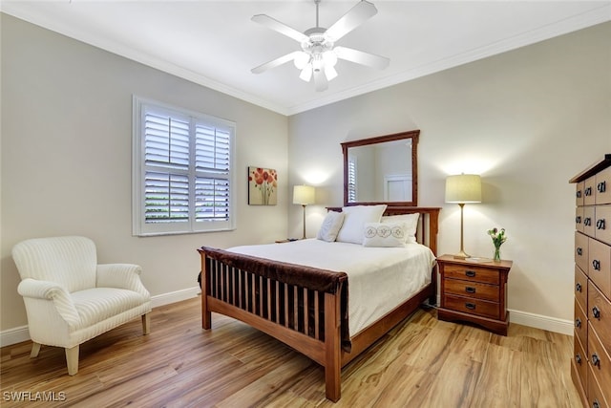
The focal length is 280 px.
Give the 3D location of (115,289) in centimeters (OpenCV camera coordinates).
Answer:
(-165, 74, 243)

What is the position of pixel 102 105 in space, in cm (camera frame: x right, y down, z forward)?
(-207, -100, 287)

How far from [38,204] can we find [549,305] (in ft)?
15.7

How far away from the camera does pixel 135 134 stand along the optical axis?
3.08 m

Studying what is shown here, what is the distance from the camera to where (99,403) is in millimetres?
1659

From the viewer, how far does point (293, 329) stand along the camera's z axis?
1990mm

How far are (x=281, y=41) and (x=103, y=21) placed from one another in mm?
1628

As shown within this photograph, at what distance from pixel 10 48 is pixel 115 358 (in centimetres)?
271

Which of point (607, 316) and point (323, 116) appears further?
point (323, 116)

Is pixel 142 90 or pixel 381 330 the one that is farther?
pixel 142 90

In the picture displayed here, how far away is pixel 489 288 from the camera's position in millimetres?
2592

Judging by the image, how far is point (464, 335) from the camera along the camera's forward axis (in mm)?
2539

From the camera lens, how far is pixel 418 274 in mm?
2814

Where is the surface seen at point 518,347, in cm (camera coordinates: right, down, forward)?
(176, 118, 232)

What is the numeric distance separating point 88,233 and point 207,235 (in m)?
1.30

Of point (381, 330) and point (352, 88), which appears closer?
point (381, 330)

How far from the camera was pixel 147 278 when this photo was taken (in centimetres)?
321

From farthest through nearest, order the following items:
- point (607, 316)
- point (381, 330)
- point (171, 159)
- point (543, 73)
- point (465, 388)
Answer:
1. point (171, 159)
2. point (543, 73)
3. point (381, 330)
4. point (465, 388)
5. point (607, 316)

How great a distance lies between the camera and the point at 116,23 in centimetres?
260

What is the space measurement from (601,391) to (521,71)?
9.19 ft

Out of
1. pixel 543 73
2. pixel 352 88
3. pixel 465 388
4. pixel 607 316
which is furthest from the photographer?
pixel 352 88

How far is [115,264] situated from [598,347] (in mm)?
3477

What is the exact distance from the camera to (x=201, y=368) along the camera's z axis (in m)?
2.04
